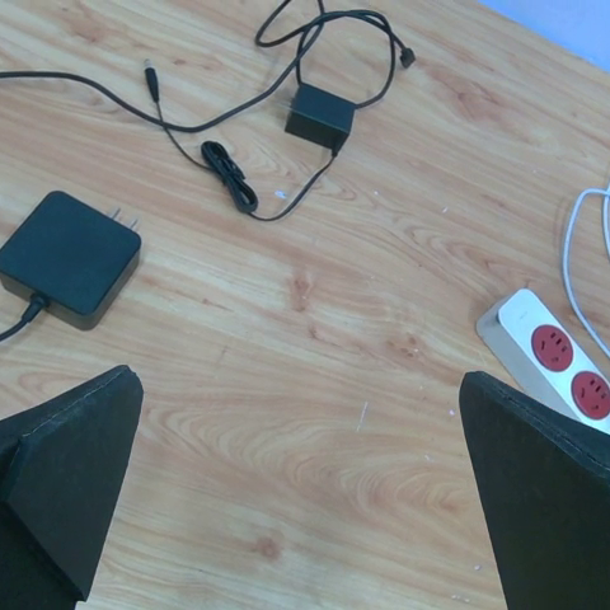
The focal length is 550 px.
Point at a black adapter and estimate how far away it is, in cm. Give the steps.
Location: (64, 261)
Endpoints: (16, 230), (121, 287)
Apparent size = √((121 - 16)² + (287 - 230)²) = 119 px
True size ≈ 6.6 cm
Distance = focal length × true size / apparent size = 550 × 6.6 / 119 = 30.5 cm
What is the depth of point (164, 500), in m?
0.312
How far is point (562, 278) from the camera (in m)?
0.482
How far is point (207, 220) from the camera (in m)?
0.388
